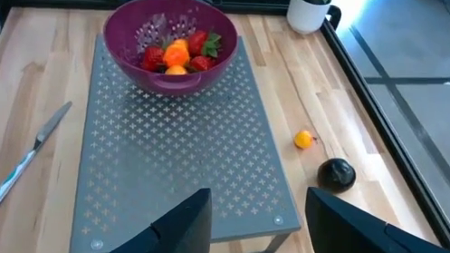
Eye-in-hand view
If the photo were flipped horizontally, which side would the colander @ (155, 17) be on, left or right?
Right

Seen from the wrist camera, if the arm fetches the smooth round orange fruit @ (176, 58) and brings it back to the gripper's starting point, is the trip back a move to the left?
No

